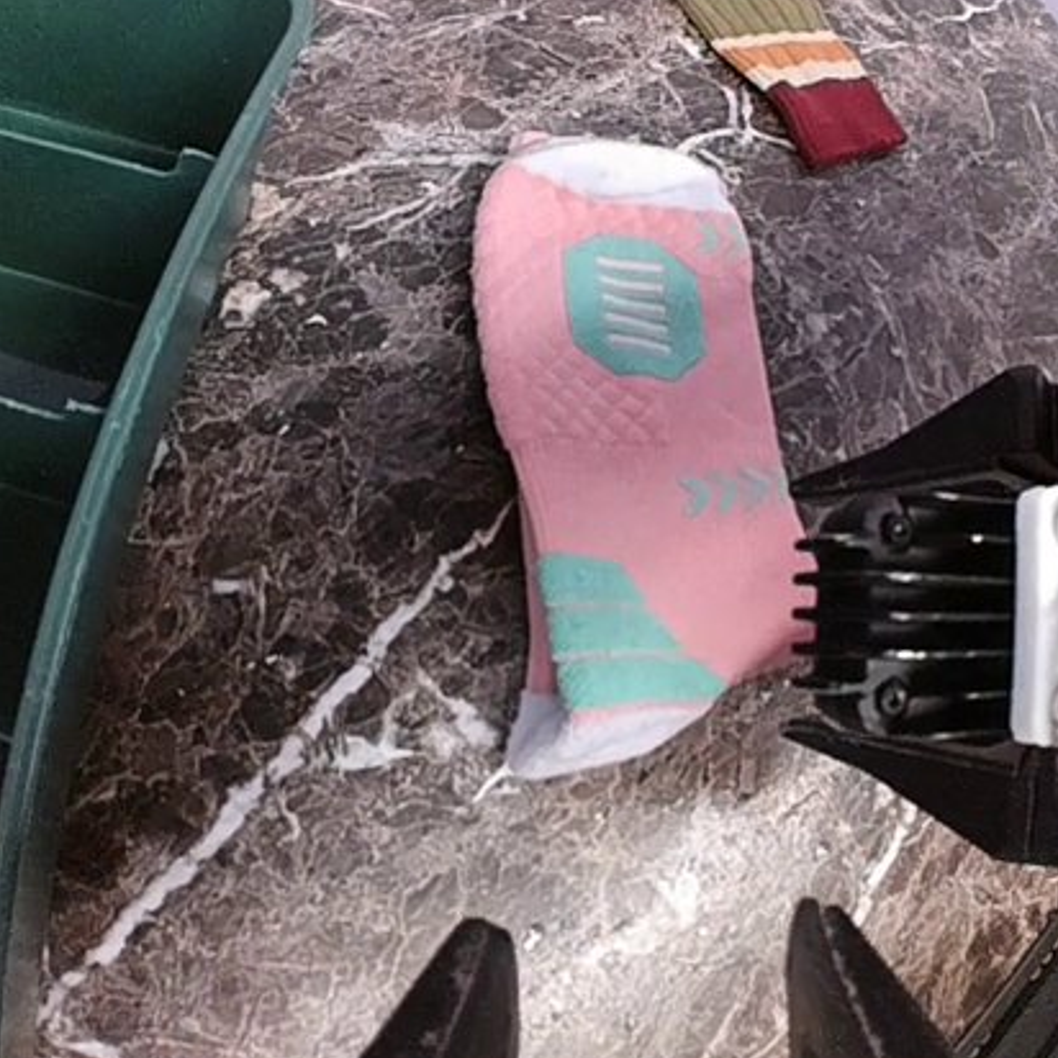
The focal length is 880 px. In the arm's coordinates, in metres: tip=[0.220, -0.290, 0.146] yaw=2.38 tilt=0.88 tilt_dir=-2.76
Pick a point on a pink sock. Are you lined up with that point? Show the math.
Pink sock: pixel (612, 268)
Going straight down, the gripper lands at: (414, 868)
Error right in the picture ≈ 0.048 m
Error up in the picture ≈ 0.179 m
Picture right, in the arm's axes = (cos(yaw), sin(yaw)) = (cos(2.38), sin(2.38)) = (-0.724, 0.690)
Picture up, in the arm's axes = (-sin(yaw), cos(yaw)) = (-0.690, -0.724)
Move = error right × picture right + error up × picture up = 0.048 × (-0.724, 0.690) + 0.179 × (-0.690, -0.724) = (-0.158, -0.096) m
Goal = tip + move = (0.220, -0.290) + (-0.158, -0.096) = (0.062, -0.386) m
Distance to move = √((-0.158)² + (-0.096)²) = 0.185 m
Lined up (within 0.02 m)? 0.185 ≥ 0.02, so no
